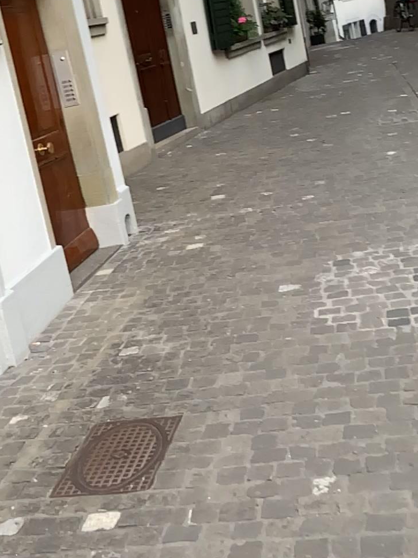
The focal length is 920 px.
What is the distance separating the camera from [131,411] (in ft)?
11.9

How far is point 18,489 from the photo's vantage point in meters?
3.16

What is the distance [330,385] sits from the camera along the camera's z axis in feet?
11.5

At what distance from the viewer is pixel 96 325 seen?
4707mm

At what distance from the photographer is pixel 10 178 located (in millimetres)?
4716

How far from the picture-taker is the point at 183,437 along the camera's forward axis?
3328 mm

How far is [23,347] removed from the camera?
14.8 ft
